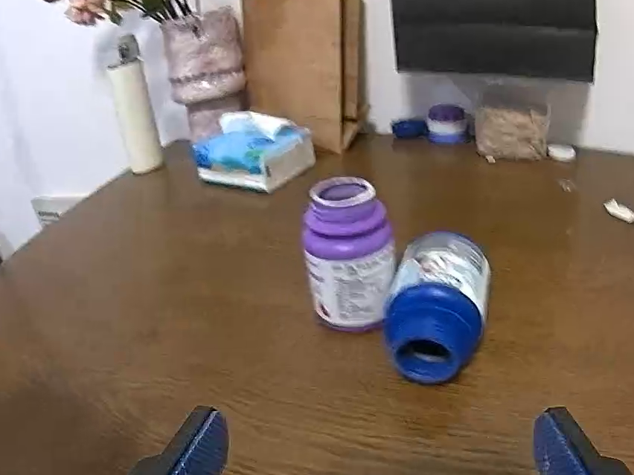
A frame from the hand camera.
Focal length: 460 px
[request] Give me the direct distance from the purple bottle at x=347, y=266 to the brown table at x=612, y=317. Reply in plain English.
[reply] I'd say 0.207 m.
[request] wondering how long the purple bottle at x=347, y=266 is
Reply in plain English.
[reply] Looks like 0.111 m.
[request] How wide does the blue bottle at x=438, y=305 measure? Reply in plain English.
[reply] Around 0.062 m, I'd say.
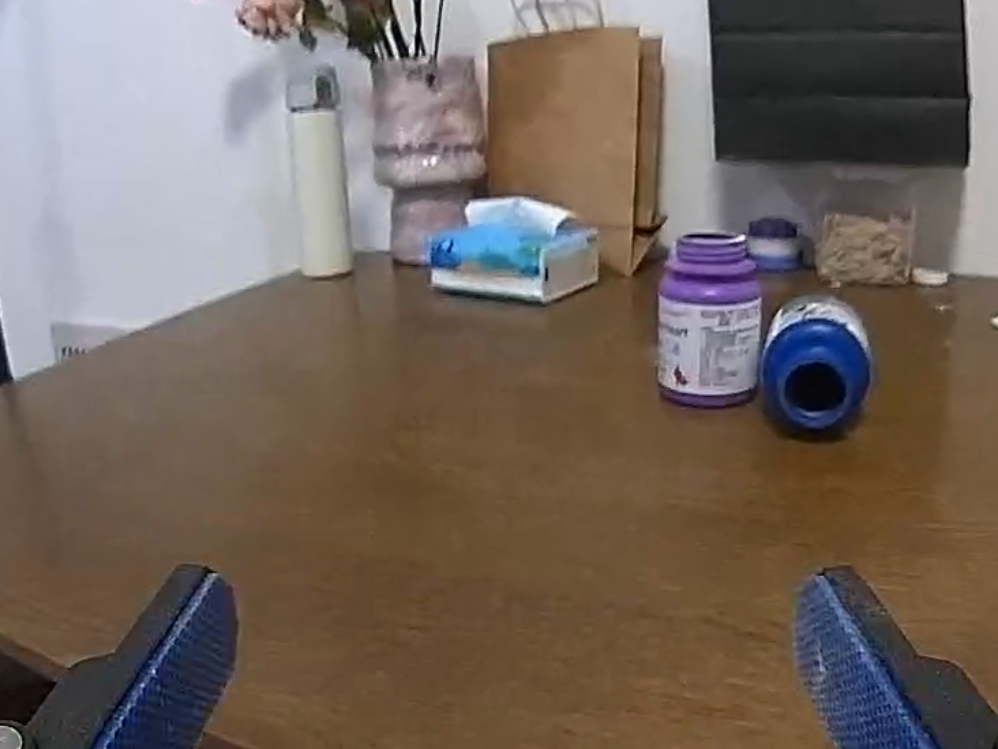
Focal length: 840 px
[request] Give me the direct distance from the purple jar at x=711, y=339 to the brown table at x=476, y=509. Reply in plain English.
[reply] I'd say 0.178 m.
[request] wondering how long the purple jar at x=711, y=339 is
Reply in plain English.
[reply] Looks like 0.104 m.
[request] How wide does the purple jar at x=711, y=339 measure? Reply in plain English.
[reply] Around 0.064 m, I'd say.
